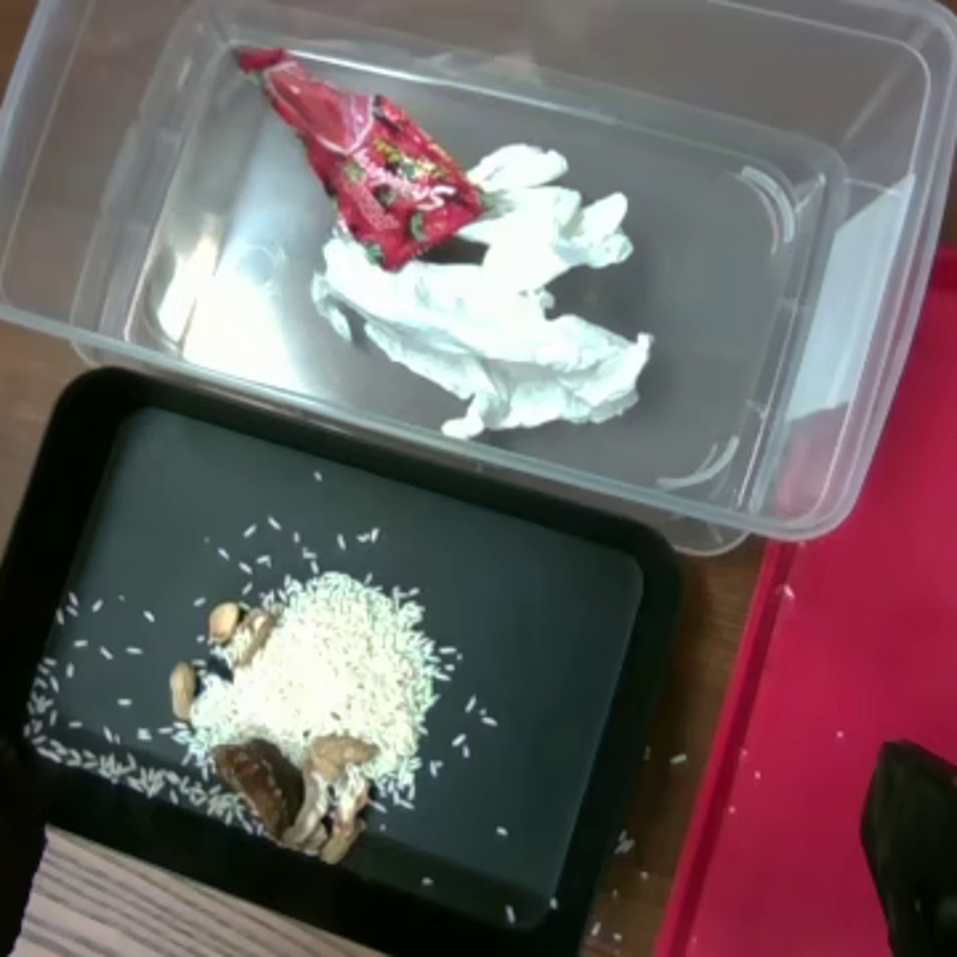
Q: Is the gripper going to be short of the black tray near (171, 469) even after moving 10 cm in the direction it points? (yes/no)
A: Yes
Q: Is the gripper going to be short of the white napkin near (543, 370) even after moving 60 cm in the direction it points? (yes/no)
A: No
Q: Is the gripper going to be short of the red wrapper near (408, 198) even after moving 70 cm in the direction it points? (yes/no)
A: No
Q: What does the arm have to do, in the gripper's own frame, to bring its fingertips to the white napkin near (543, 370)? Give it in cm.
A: The TCP reaches the white napkin near (543, 370) after a tool-frame translation of 3.6 cm to the right, 4.2 cm down and 26.3 cm forward.
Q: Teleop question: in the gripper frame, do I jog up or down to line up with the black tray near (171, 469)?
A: To aim directly at the black tray near (171, 469), the end effector must shift, in its own frame, down.
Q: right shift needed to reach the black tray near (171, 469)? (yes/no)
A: No
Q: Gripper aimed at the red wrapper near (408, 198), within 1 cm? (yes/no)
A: No
